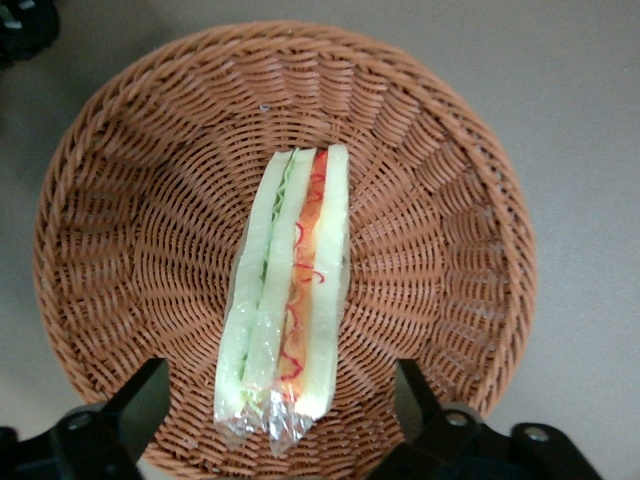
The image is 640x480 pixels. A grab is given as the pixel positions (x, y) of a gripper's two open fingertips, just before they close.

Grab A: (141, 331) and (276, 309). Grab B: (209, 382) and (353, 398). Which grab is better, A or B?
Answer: B

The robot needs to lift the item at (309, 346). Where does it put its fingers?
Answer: [[205, 318], [359, 338]]

